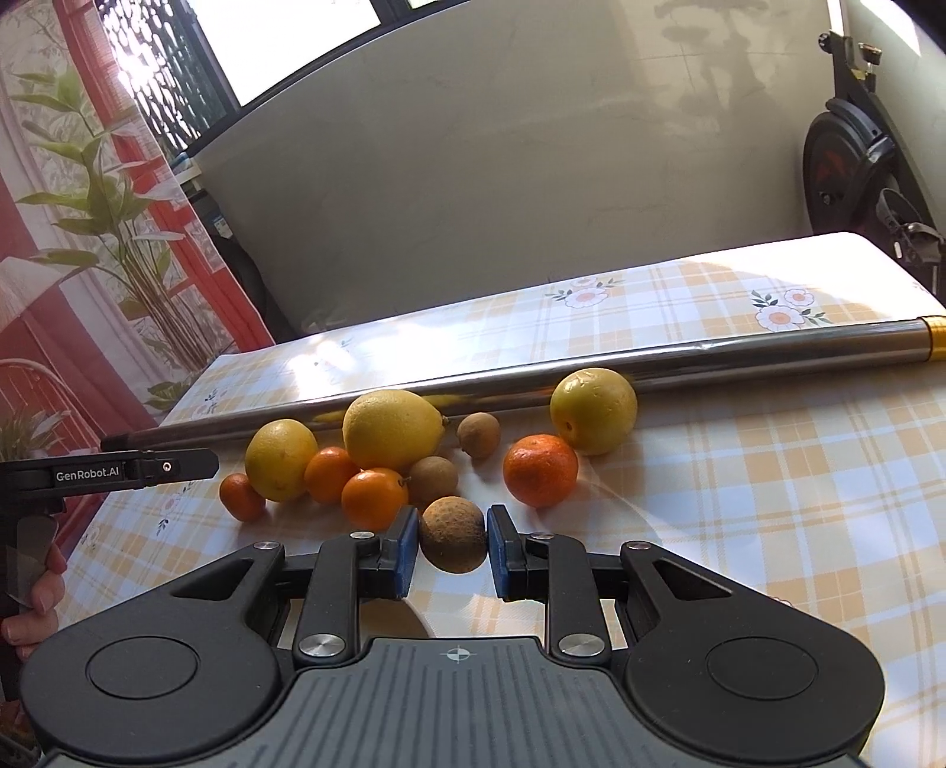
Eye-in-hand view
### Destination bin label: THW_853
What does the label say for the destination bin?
The destination bin's label is THW_853.

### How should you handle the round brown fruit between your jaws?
Hold it with a gentle, steady grip so that its skin doesn't crack or slip.

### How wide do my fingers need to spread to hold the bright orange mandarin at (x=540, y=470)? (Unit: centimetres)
3.9

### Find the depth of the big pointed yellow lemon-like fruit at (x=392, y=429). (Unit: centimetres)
25.7

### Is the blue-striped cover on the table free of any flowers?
No, the table cover has a pale orange and grey checked pattern, and it does have flowers printed on it.

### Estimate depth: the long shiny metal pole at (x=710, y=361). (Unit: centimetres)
22.6

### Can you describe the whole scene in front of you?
A table with a checked, flowered cover holds a loose group of yellow, orange and brown fruits, with a long metal pole lying behind them. A gripper in the foreground is holding something, and part of another gripper with a person's hand shows at the left. Behind the table are a pale wall, a window, a plant-printed curtain and what looks like an exercise bike.

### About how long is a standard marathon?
About 42.2 kilometres

